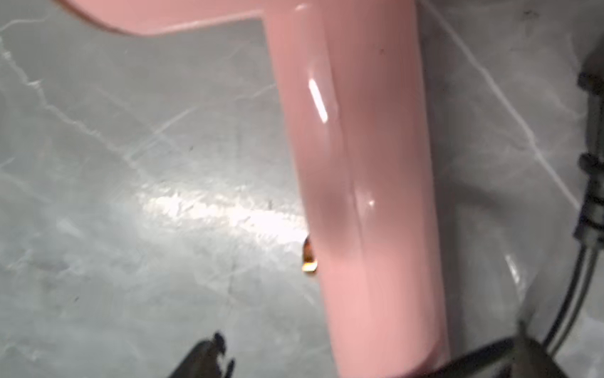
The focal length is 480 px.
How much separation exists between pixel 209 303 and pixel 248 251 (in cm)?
2.9

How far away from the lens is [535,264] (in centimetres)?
15.3

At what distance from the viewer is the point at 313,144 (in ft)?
0.353

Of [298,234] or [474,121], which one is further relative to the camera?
[298,234]

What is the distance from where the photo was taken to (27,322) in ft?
0.731

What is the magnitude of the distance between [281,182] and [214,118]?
0.098ft

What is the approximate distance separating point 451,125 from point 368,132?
4.9cm

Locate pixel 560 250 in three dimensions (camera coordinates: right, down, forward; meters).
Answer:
(0.082, 0.017, 0.149)

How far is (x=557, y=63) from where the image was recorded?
0.408ft

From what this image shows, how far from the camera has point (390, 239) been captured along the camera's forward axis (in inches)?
4.46

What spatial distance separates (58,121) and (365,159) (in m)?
0.122

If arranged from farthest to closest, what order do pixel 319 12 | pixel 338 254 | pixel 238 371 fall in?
1. pixel 238 371
2. pixel 338 254
3. pixel 319 12

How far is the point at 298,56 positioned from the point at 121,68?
85 mm

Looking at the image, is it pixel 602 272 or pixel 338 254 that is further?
pixel 602 272

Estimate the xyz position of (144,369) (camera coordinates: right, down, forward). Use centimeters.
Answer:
(-6.2, 6.5, 21.7)

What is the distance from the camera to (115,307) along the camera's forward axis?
0.207 meters

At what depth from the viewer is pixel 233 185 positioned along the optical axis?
169 mm

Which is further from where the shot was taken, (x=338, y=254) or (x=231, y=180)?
(x=231, y=180)

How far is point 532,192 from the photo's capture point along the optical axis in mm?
143

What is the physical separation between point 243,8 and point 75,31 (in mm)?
97

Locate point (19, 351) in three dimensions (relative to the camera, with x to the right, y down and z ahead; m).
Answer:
(-0.117, 0.060, 0.231)

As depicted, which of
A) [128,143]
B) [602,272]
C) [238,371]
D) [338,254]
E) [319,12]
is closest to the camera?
[319,12]

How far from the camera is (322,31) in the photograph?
0.308ft
